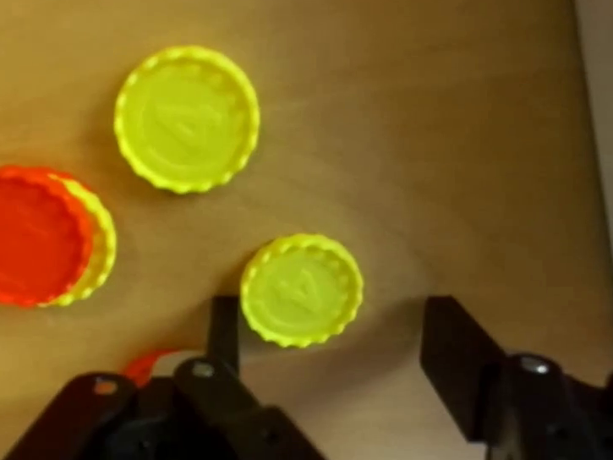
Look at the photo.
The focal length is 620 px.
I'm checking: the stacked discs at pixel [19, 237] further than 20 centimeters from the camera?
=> No.
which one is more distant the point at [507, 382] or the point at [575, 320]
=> The point at [575, 320].
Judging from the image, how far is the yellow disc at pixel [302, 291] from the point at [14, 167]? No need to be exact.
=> 8 centimeters.
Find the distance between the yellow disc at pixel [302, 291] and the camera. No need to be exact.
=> 16 centimeters.
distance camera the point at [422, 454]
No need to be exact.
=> 20 centimeters.
